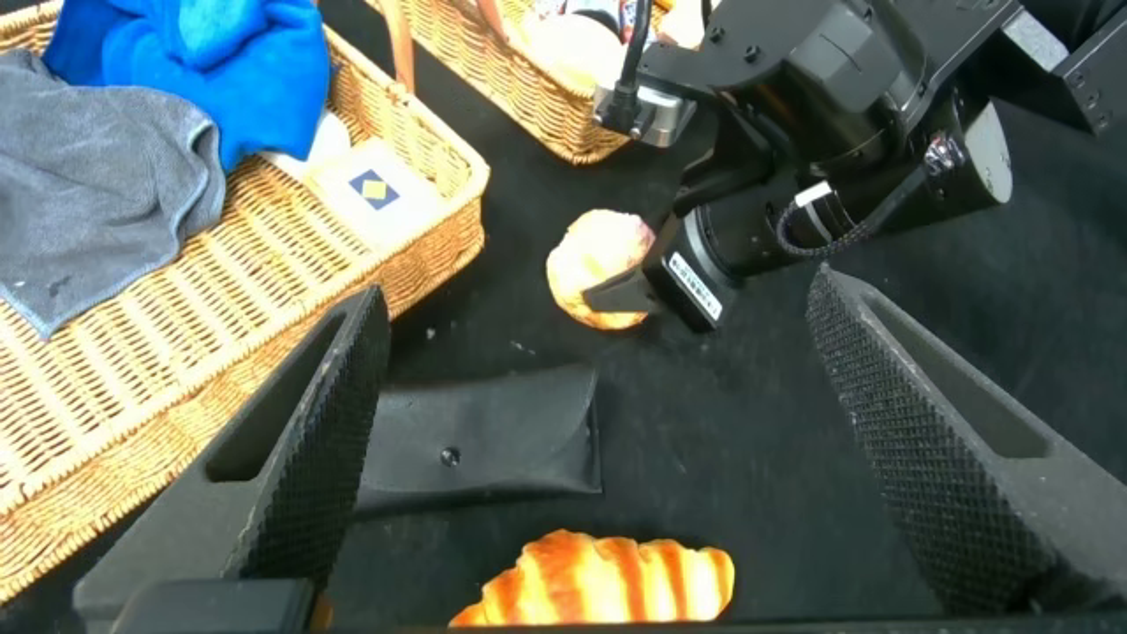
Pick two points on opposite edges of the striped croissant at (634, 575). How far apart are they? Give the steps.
Real span: about 12.1 cm
Opposite edges: (496, 578), (734, 574)
Apparent span = sqrt((734 - 496)^2 + (578 - 574)^2) = 238 px
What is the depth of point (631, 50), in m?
0.245
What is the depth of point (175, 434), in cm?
27.7
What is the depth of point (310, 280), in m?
0.361
